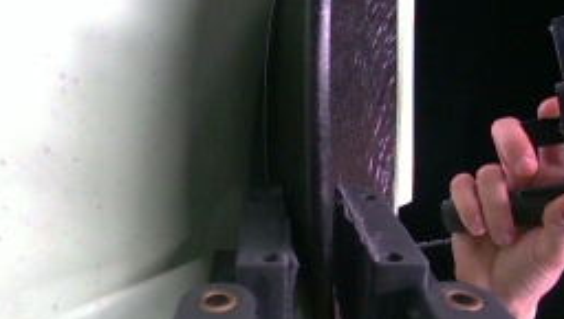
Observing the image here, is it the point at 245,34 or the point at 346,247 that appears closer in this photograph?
the point at 346,247

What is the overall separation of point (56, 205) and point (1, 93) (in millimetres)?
18

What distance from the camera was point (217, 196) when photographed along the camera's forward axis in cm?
11.6

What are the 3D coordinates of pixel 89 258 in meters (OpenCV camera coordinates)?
(-0.031, 0.016, 0.076)

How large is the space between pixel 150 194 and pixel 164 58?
0.088 ft

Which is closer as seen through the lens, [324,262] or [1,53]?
[1,53]

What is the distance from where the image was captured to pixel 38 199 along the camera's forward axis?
6.6 centimetres

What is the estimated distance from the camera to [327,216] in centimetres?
8.7

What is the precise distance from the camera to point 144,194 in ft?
0.293

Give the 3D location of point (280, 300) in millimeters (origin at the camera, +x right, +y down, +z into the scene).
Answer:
(0, 22, 74)

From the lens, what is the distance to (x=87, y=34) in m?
0.074

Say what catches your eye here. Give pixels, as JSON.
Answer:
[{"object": "plate", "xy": [349, 69]}]

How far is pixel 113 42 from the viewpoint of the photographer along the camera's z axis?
0.080 meters

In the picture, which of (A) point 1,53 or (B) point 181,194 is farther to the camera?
(B) point 181,194

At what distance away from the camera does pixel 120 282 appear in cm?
8.3

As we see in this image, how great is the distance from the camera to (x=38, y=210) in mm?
66

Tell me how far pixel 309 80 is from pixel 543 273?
273 mm

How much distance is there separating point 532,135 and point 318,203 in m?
0.262
